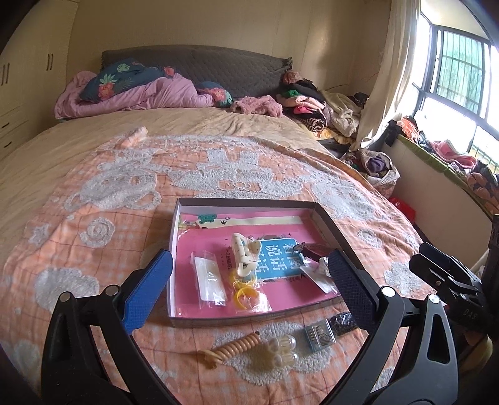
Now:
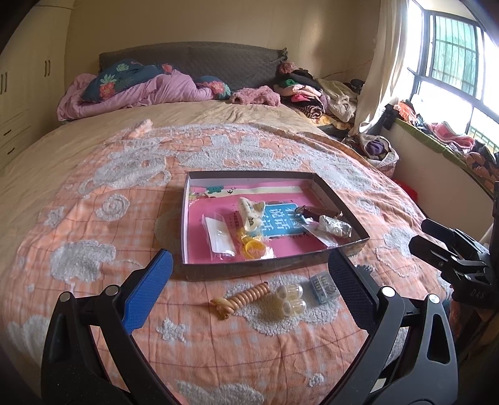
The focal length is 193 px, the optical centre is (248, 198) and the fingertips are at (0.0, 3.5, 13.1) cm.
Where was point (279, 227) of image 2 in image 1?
[275, 268]
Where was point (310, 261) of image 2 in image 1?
[306, 308]
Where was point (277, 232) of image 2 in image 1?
[273, 274]
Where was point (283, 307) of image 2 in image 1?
[274, 360]
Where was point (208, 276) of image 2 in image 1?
[196, 323]
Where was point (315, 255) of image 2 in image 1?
[311, 305]
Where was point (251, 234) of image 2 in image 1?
[244, 278]
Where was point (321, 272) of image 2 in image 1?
[317, 321]
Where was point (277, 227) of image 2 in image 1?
[272, 268]
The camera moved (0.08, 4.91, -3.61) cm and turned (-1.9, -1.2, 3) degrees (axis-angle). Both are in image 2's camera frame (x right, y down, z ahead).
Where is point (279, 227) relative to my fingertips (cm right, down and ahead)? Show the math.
In image 1: (275, 268)
Lens distortion: too large to triangulate
Estimated depth ≈ 33.0 cm
Right of the camera ≈ 5.4 cm
Down from the camera ≈ 5.1 cm
From the fingertips = (right, down, depth) - fingertips = (5.4, 5.1, 33.0) - (0.0, 3.5, 13.1) = (5.4, 1.6, 19.9) cm
Would the fingertips close on that exact spot? no
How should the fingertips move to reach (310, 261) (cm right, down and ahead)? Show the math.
In image 1: (306, 308)
Lens distortion: too large to triangulate
Estimated depth ≈ 26.5 cm
Right of the camera ≈ 9.1 cm
Down from the camera ≈ 9.3 cm
From the fingertips = (right, down, depth) - fingertips = (9.1, 9.3, 26.5) - (0.0, 3.5, 13.1) = (9.1, 5.8, 13.4) cm
Would the fingertips close on that exact spot? no
